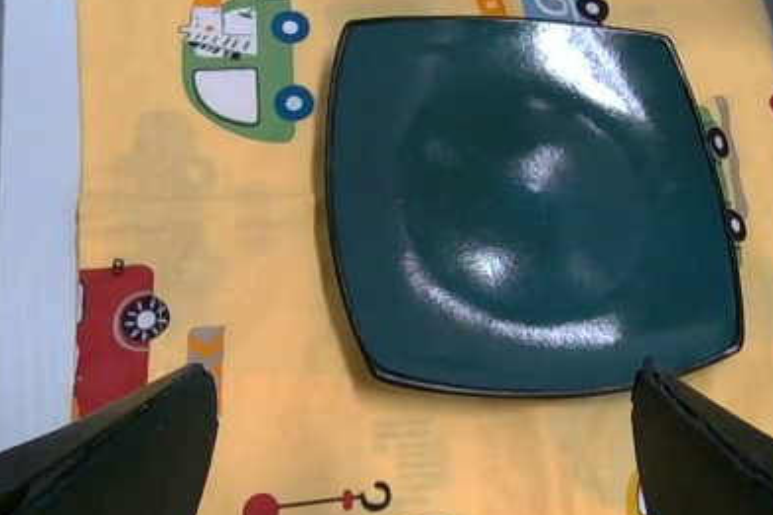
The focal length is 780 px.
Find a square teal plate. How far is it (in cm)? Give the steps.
Pixel: (531, 223)
Edges: (330, 207), (726, 207)
Span in the image = 726 - 330 = 396 px
Physical span ≈ 18.4 cm
Depth = focal length · physical span / span in the image = 780 · 18.4 / 396 = 36.2 cm
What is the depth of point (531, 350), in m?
0.323
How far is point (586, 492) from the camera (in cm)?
32.6
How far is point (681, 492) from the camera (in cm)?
11.9
